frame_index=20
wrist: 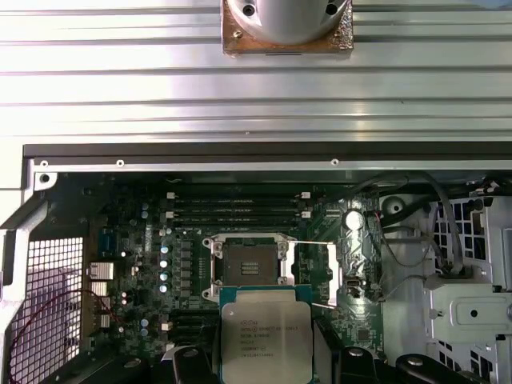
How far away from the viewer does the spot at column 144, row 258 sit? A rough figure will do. 34 centimeters
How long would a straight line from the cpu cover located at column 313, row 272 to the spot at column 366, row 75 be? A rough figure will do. 25 centimeters
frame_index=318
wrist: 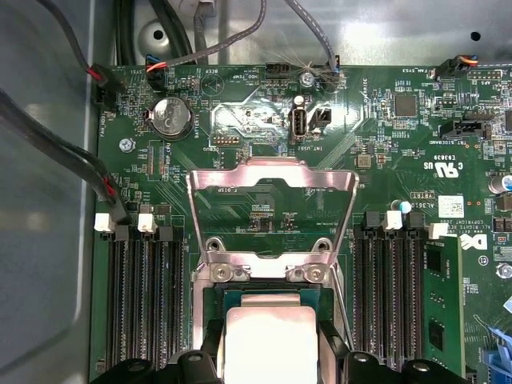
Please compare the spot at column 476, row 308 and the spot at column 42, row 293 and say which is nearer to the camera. the spot at column 42, row 293
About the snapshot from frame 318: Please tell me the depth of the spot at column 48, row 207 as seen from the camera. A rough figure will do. 13 centimeters
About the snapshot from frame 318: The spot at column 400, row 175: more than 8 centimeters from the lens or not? yes
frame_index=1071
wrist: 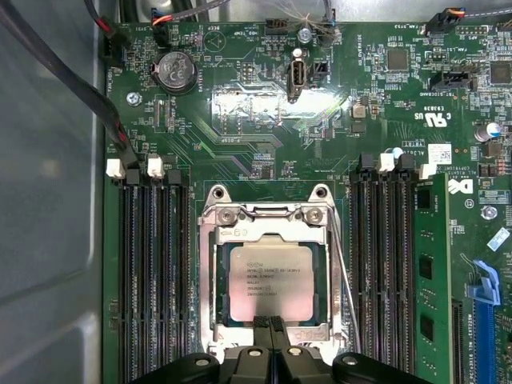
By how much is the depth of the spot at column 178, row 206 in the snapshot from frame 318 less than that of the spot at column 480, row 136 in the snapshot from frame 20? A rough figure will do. 21 centimeters
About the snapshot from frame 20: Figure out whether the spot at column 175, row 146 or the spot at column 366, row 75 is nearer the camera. the spot at column 175, row 146
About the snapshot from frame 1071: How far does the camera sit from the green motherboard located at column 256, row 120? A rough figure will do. 17 centimeters
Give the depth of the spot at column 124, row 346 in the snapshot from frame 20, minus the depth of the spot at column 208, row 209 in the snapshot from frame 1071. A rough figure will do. 17 centimeters
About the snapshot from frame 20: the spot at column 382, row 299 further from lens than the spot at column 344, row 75 no
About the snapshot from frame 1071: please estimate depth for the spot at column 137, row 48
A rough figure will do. 17 centimeters
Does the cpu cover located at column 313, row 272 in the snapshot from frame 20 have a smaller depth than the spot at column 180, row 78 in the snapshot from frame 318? no
